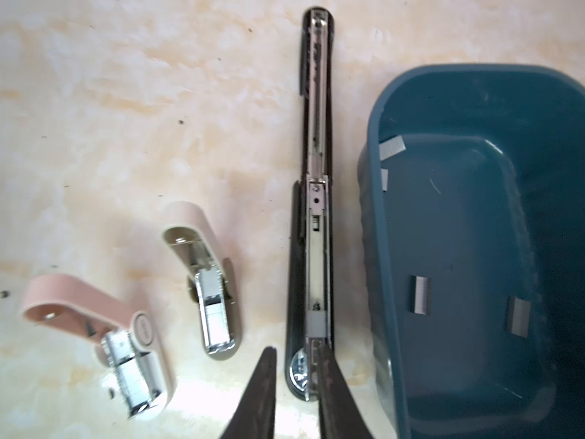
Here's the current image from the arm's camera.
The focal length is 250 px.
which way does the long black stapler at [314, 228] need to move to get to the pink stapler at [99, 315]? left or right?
Left.
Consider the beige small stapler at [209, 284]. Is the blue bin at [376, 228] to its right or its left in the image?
Right.
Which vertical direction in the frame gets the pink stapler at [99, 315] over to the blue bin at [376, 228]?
Up.
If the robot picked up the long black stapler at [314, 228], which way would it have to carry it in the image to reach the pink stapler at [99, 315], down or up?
Down.
